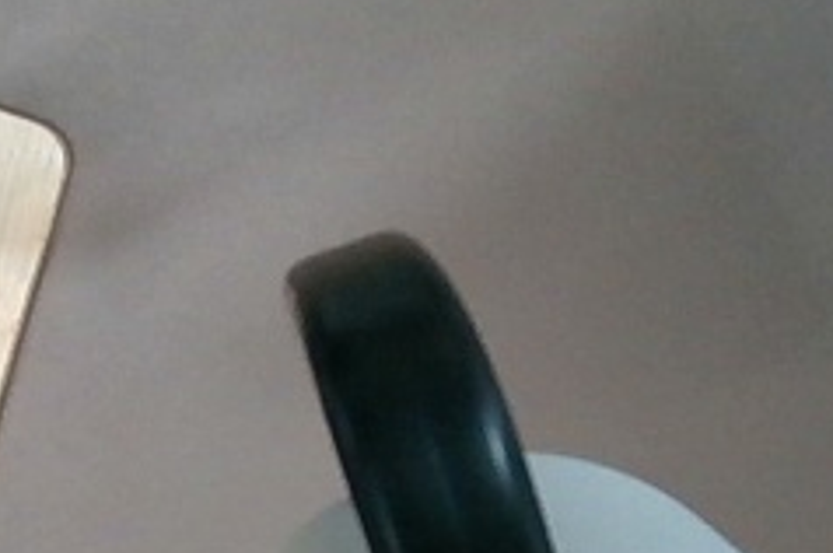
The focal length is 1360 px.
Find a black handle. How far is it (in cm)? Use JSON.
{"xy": [400, 369], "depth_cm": 11.4}
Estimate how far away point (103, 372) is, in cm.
48.4
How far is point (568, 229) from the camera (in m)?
0.469
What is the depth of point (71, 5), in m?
0.452
